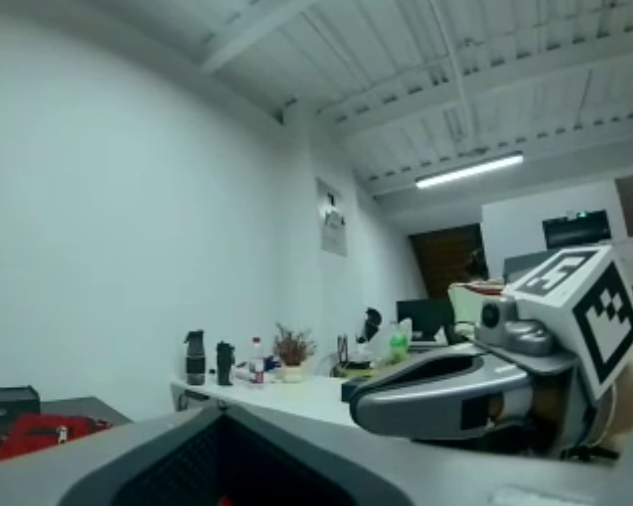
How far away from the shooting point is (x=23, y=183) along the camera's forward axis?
75.2 centimetres

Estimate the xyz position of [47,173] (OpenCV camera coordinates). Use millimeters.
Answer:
(-1003, -334, 842)

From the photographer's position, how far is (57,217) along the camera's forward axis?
0.862m

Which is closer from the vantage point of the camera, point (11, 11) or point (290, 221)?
point (11, 11)

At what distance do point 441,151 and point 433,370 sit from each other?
4015mm

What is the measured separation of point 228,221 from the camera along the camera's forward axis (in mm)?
1736

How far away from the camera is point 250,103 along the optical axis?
7.187 feet

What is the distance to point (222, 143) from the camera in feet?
5.923

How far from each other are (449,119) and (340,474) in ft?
11.824

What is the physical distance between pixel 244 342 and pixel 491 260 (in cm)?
549.9

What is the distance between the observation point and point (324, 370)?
2033 mm

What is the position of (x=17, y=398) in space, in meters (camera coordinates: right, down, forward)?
(-0.827, 0.438, 0.533)

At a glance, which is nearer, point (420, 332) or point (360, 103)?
point (360, 103)

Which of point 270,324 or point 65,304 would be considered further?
point 270,324

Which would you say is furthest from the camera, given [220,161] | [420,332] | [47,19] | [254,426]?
[420,332]

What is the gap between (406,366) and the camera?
0.223m

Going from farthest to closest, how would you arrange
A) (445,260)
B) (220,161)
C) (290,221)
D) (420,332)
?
1. (445,260)
2. (420,332)
3. (290,221)
4. (220,161)

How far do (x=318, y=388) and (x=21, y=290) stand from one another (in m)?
1.235

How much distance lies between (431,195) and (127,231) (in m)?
4.164

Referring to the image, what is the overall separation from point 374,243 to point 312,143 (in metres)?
2.003

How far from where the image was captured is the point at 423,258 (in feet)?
19.157

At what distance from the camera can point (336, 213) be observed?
2.604 meters

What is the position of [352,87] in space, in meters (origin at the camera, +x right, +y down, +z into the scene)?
(0.362, -1.379, 2.490)
